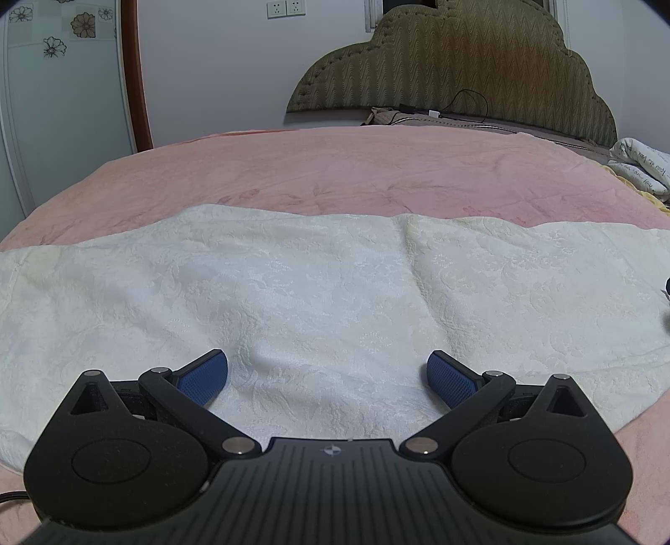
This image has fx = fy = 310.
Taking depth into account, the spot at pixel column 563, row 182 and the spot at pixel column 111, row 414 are 0.579 meters apart.
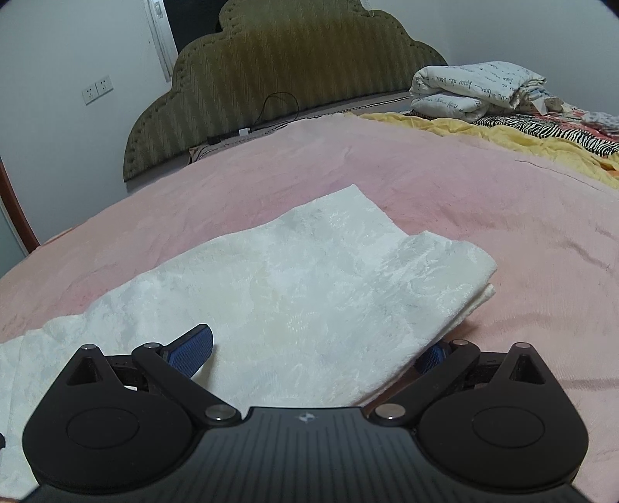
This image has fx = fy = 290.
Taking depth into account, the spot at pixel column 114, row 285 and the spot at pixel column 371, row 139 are 0.413 meters apart.
